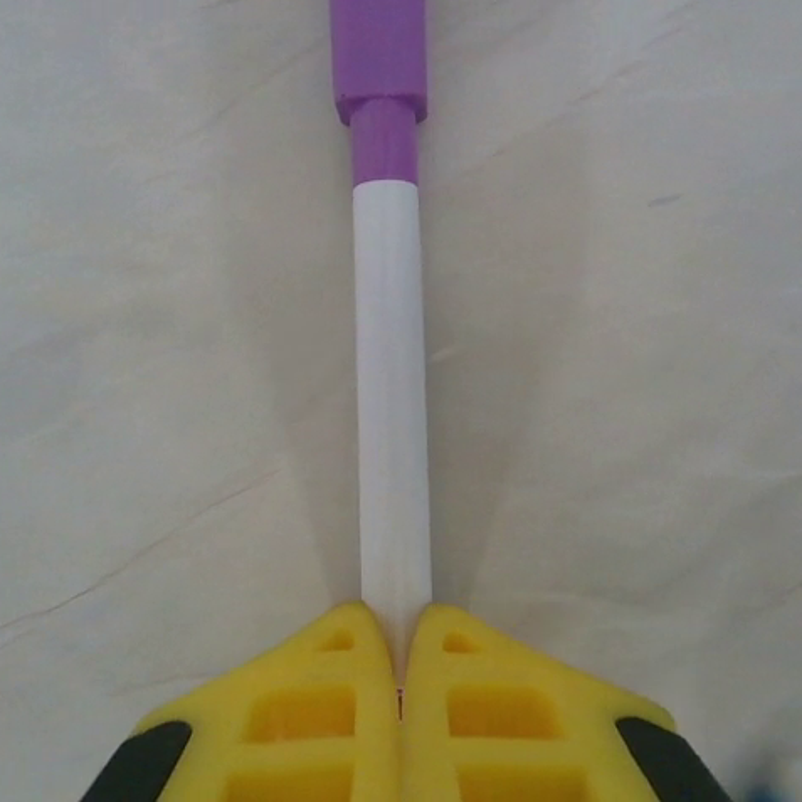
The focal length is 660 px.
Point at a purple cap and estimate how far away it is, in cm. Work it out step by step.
Pixel: (377, 29)
Endpoints: (333, 59), (424, 57)
Span in the image = √((424 − 333)² + (59 − 57)²) = 91 px
True span ≈ 1.2 cm
Depth = focal length × true span ÷ span in the image = 660 × 1.2 ÷ 91 = 8.7 cm
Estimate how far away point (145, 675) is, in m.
0.099
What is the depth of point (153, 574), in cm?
9.8
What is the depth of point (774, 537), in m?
0.093
